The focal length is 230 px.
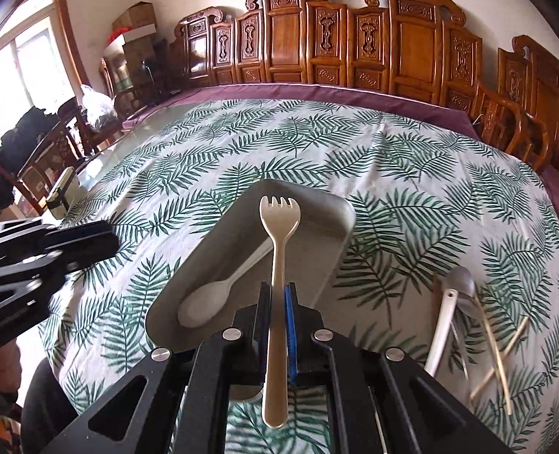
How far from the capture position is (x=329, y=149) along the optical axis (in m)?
0.381

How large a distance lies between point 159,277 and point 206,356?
8.94 inches

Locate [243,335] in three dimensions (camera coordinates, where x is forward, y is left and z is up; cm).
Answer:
(7.8, 1.3, -4.0)

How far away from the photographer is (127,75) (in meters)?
1.194

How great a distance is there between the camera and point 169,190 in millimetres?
370

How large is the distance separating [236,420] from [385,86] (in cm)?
128.7

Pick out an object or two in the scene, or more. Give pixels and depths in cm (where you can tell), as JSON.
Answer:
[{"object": "cream plastic fork", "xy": [277, 280]}, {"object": "leaf-print counter", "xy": [409, 161], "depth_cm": 34.2}, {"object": "grey rectangular tray", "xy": [316, 206], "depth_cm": 24.8}]

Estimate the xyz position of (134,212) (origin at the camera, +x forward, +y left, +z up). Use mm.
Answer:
(346, 255, 27)

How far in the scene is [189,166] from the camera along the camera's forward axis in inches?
16.01

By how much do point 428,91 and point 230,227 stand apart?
1.157 meters

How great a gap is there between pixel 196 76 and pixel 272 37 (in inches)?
27.25

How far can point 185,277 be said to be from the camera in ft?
0.648

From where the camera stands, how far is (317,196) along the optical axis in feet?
0.787

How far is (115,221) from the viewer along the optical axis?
13.27 inches

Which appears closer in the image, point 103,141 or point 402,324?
point 402,324

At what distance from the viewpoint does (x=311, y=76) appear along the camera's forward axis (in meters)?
1.054

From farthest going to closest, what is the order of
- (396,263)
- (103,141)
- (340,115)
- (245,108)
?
1. (103,141)
2. (245,108)
3. (340,115)
4. (396,263)

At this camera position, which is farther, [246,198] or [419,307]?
[246,198]
